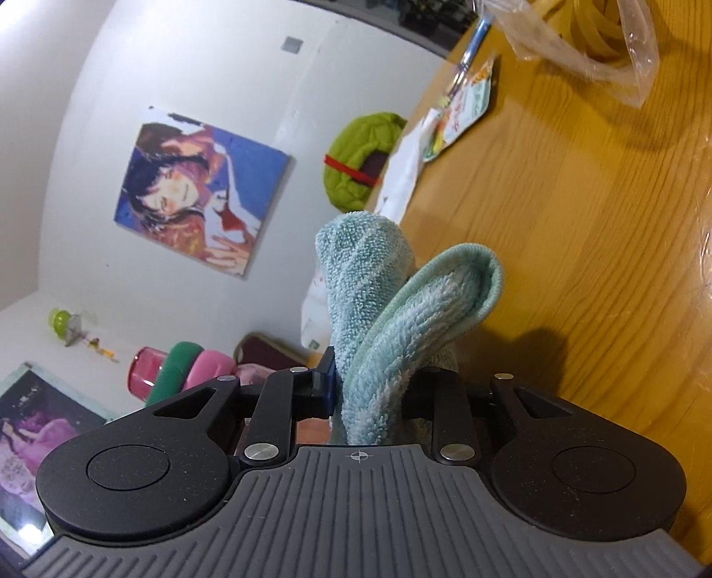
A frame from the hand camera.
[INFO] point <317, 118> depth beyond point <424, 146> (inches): 41
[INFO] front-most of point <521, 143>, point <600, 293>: point <600, 293>
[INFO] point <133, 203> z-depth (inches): 58
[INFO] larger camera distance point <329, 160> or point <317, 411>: point <329, 160>
